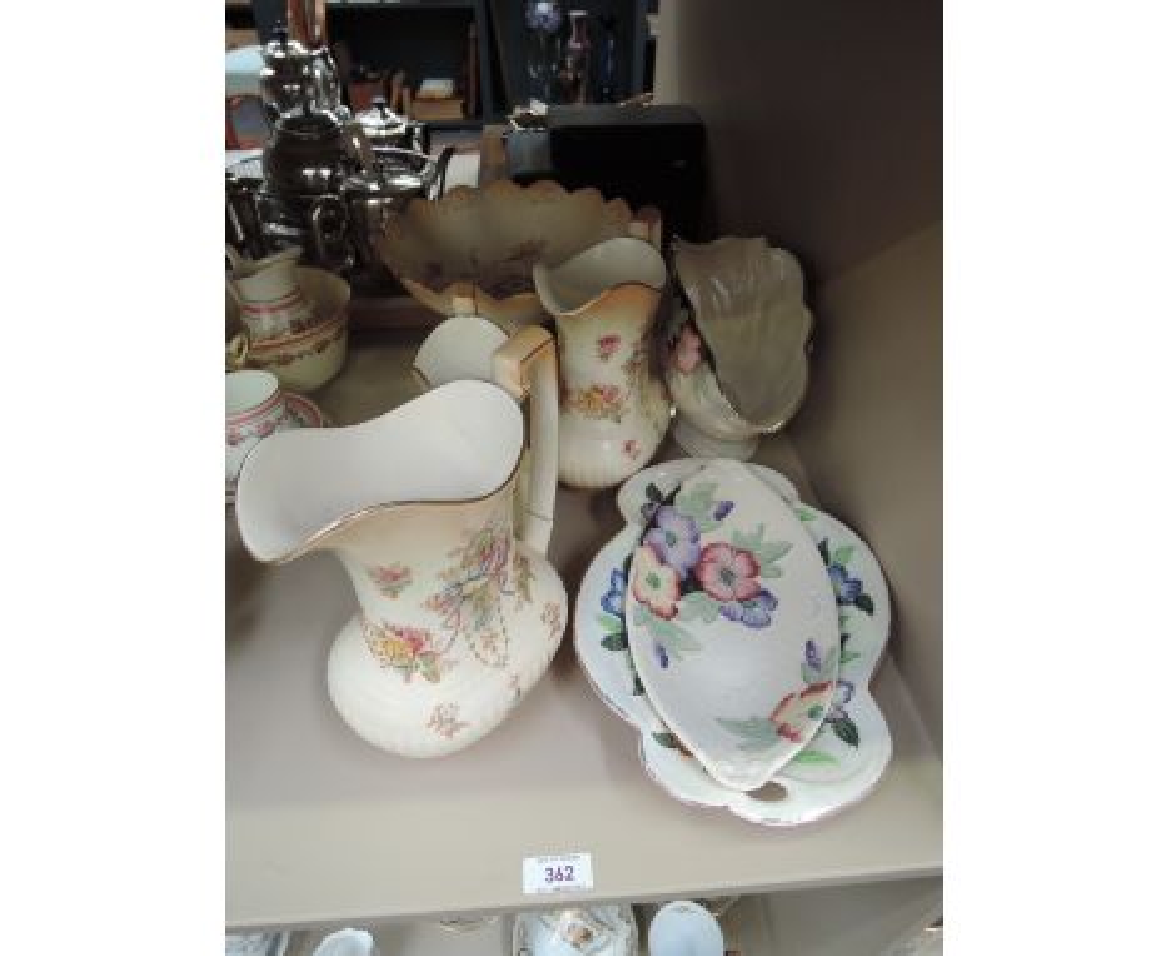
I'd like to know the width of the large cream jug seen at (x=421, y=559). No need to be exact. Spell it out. twenty-two centimetres
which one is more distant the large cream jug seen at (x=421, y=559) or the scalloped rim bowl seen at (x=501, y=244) the scalloped rim bowl
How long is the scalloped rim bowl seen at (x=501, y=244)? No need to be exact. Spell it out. thirty-one centimetres
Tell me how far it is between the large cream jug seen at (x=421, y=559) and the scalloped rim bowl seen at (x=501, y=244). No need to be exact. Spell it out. sixty-one centimetres
